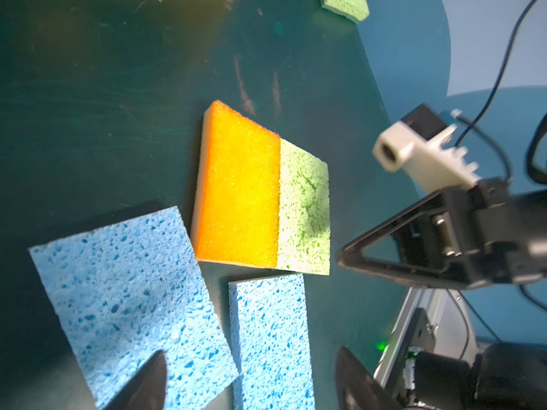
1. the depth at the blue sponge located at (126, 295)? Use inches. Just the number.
4.6
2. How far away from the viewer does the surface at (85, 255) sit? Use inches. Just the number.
4.3
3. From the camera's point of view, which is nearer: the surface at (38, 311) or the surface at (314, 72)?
surface at (38, 311)
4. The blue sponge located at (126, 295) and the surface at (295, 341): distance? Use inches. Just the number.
5.6
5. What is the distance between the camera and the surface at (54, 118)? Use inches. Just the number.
4.9
